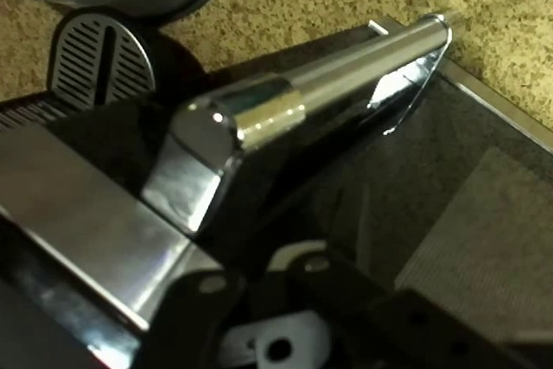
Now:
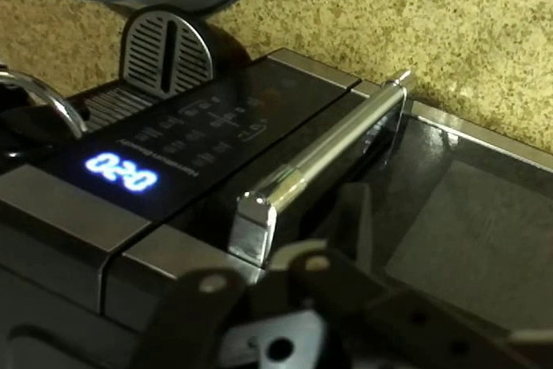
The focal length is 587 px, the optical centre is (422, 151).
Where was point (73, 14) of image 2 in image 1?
[9, 11]
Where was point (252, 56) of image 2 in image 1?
[209, 74]
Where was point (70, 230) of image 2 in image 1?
out of view
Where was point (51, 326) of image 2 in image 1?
out of view
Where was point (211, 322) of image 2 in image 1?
on the gripper
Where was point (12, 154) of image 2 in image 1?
out of view
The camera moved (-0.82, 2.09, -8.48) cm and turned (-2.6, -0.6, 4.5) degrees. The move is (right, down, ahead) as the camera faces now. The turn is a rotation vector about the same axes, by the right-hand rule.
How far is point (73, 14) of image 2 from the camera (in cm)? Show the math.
Match in image 1: (9, 11)
Lens distortion: small
Without the rotation = (9, 11) rotated by (2.6, 0.6, -4.5) degrees = (3, 17)
Shift in x = 3 - 73 = -70 px
Pixels from centre = 3 - 422 = -419 px
Depth = (focal length * move right - pixels from centre * move ahead) / shift = (587 * (-0.82) - (-419) * (-8.48)) / (-70) = (-481.34 - 3553.12) / (-70) = -4034.46 / (-70) = 57.6 cm
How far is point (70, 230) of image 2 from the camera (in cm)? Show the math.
Match in image 1: out of view, so can't triangulate
Depth ~ 25.6 cm
